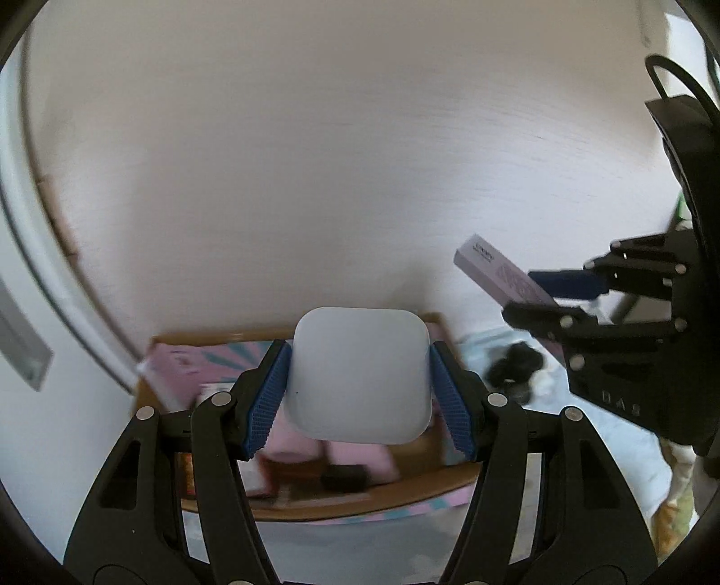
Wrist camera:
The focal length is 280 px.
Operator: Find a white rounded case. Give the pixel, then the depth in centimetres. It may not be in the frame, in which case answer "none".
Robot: <358, 376>, 11.1 cm
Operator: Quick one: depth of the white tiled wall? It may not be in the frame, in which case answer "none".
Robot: none
